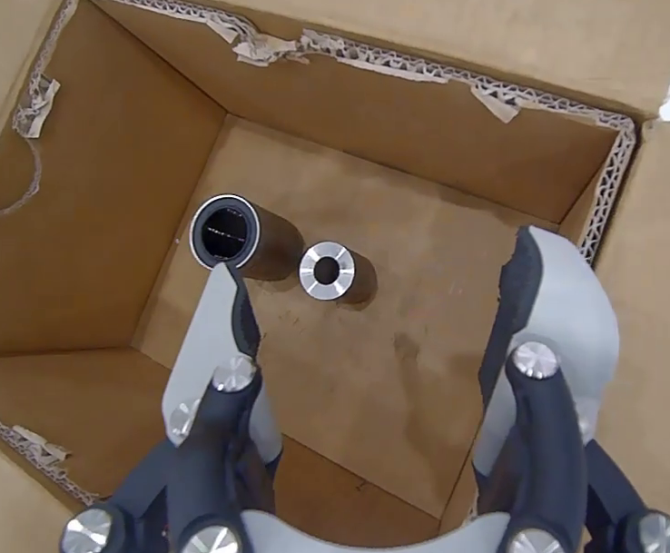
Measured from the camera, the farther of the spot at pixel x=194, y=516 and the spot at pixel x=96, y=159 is the spot at pixel x=96, y=159.
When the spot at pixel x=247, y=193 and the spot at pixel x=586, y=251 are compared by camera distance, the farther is the spot at pixel x=247, y=193.
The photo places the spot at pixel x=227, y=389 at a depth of 9.2 cm.
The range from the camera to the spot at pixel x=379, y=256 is 32.6 cm.
